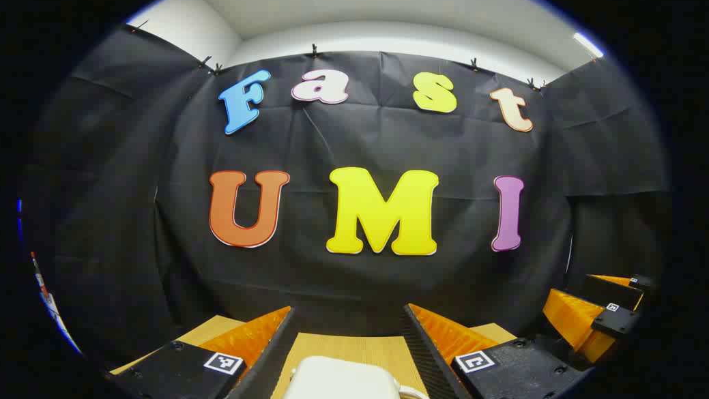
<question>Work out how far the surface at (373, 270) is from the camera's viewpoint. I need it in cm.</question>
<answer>62.7 cm or so.</answer>
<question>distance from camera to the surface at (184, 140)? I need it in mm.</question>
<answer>Approximately 665 mm.</answer>
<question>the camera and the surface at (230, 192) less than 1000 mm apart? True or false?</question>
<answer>True</answer>
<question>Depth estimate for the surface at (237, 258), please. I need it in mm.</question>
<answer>That's 625 mm.</answer>
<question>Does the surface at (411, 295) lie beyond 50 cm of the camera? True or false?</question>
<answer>True</answer>
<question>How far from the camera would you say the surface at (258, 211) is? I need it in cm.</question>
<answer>64.6 cm.</answer>
